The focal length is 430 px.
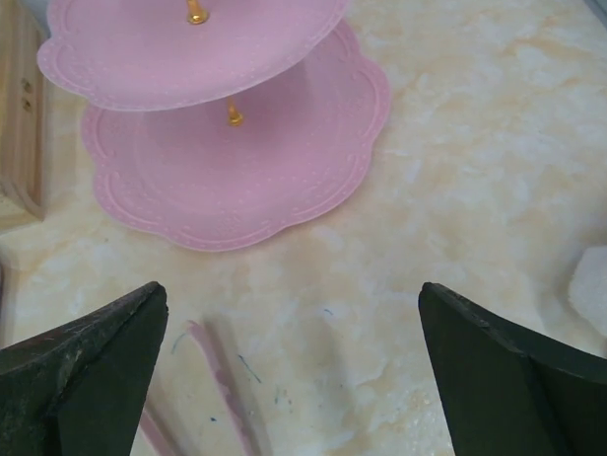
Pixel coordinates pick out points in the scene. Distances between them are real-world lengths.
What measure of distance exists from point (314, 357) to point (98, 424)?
20.1 centimetres

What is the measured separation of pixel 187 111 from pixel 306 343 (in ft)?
0.767

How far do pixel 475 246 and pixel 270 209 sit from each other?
6.15 inches

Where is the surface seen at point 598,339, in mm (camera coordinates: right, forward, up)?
(192, 272, -72)

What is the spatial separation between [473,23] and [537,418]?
41.8 cm

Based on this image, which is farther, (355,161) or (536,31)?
(536,31)

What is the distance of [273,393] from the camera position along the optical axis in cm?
28.0

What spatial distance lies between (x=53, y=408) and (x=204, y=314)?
0.230 metres

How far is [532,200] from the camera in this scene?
1.044 ft

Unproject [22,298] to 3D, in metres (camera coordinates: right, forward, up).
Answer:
(-0.218, 0.328, -0.055)

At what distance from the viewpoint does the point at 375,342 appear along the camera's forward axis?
0.287 m

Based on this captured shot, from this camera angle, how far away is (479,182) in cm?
33.0

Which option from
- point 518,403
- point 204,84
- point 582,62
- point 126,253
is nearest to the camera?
point 518,403

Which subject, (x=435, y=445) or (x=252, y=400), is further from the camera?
(x=252, y=400)

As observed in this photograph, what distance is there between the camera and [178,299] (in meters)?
0.315

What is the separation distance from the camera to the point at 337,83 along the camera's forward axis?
37.5 centimetres

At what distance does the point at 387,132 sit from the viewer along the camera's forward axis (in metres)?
0.360

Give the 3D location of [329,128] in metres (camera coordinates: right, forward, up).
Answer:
(0.022, 0.358, 0.083)

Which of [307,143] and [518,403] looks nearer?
[518,403]

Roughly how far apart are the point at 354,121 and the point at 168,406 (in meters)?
0.260

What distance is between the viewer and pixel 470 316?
0.107 m

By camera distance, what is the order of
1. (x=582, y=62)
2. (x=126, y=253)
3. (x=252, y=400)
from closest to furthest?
1. (x=252, y=400)
2. (x=126, y=253)
3. (x=582, y=62)

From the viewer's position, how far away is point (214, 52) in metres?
0.267
